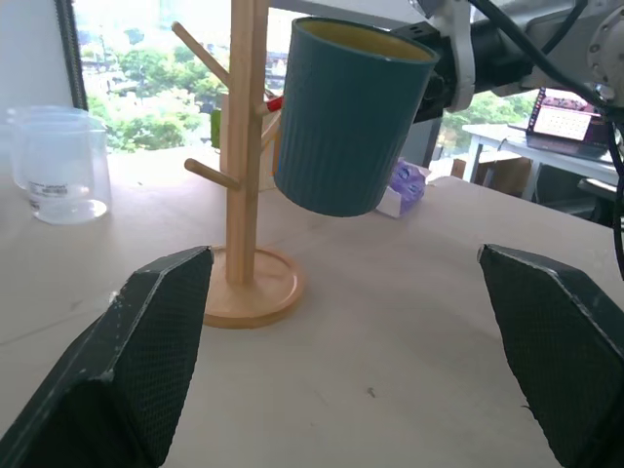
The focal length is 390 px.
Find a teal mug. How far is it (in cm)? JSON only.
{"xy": [356, 77], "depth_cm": 18.9}
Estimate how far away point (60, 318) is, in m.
0.300
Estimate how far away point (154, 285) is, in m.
0.069
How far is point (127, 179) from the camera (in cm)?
56.6
